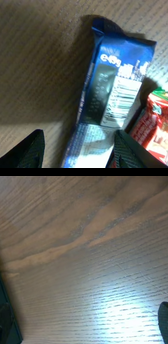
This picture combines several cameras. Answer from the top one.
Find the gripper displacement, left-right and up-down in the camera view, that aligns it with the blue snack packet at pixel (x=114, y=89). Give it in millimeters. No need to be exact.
right by 21 mm; up by 33 mm
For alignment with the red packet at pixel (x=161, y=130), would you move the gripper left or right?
right
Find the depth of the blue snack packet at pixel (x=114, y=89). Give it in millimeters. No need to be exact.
approx. 83 mm
